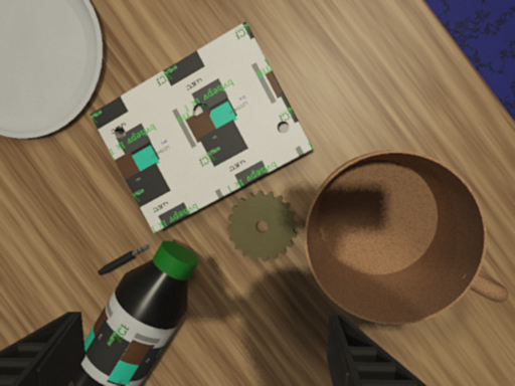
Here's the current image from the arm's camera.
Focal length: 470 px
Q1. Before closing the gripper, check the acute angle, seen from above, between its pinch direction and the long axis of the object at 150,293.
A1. 59°

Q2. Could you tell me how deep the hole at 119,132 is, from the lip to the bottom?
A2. 16 mm

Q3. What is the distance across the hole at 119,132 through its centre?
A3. 8 mm

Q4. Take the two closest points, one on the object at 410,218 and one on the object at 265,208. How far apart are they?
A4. 13 mm

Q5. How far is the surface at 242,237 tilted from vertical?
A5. 90°

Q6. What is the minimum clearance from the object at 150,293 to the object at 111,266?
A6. 12 mm

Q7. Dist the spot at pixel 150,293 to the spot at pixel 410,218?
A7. 189 mm

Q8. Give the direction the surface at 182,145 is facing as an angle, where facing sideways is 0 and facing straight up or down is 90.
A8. 90°

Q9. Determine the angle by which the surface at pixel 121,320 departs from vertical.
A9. 74°

